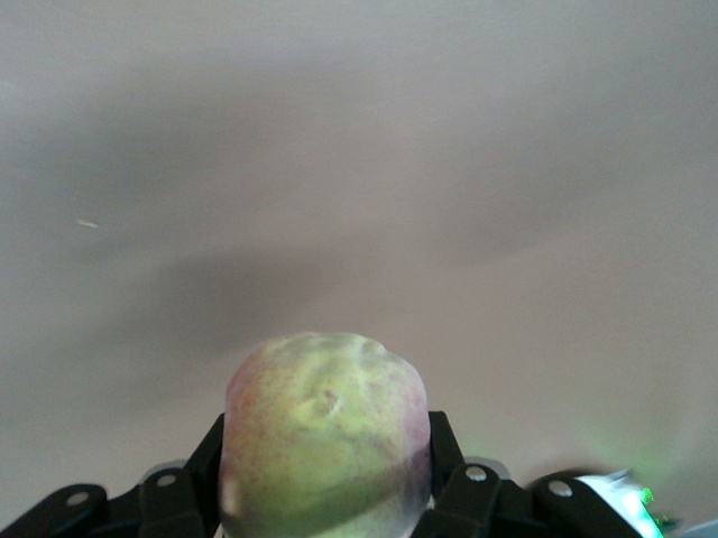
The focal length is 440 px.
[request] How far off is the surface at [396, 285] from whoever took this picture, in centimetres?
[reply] 32.4
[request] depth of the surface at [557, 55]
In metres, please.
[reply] 0.256
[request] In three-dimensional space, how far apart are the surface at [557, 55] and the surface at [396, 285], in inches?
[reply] 7.1
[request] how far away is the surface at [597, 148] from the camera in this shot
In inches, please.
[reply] 11.4
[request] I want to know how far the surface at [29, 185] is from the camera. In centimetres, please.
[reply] 25.1
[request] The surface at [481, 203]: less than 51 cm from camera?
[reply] yes
